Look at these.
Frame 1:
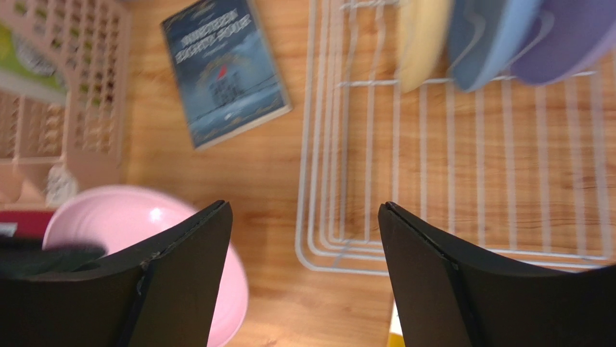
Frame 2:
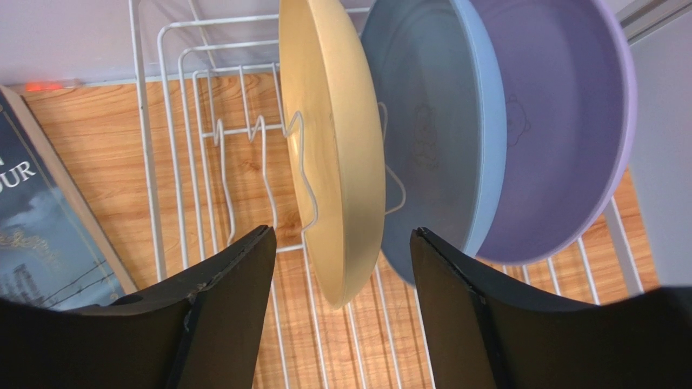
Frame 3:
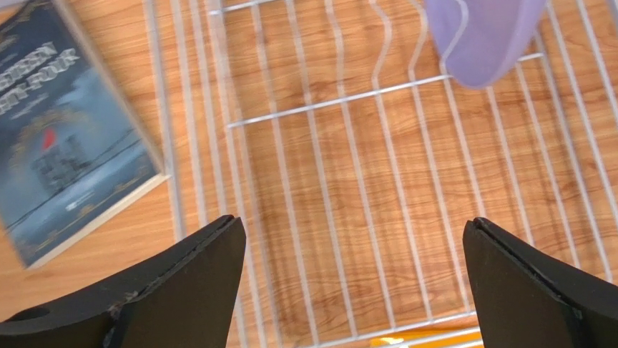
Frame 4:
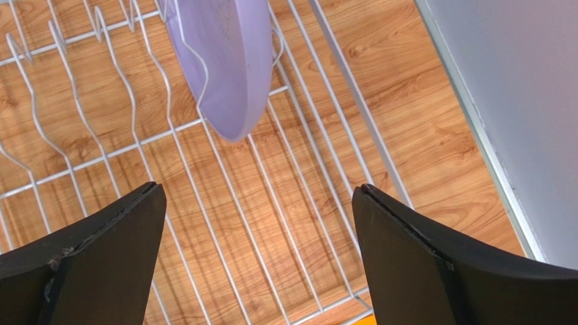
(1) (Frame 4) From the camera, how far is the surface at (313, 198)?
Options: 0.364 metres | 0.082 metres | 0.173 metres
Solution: 0.364 metres
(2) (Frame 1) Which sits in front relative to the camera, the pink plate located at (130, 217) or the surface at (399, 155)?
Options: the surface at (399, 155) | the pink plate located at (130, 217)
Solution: the pink plate located at (130, 217)
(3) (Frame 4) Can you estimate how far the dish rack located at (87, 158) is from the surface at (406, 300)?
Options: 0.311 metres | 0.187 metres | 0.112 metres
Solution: 0.311 metres
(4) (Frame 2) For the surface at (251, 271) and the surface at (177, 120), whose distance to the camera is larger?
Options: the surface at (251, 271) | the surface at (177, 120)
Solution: the surface at (177, 120)
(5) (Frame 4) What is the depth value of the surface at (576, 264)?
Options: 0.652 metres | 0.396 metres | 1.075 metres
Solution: 0.396 metres
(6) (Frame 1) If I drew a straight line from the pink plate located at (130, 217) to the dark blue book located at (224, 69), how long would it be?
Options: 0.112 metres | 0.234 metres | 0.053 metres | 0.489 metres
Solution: 0.234 metres
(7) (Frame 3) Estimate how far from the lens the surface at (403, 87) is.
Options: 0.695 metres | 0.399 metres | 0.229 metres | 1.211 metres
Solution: 0.399 metres
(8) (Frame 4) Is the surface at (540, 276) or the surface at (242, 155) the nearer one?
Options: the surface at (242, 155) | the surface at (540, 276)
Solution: the surface at (540, 276)
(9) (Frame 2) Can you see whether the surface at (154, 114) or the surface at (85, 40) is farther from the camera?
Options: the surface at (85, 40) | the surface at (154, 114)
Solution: the surface at (154, 114)
